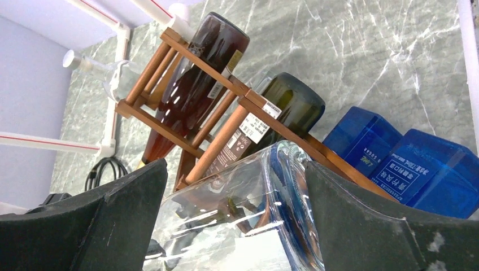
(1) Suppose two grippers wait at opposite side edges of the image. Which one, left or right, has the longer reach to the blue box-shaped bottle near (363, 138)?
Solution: left
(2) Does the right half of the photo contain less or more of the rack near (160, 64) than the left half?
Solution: less
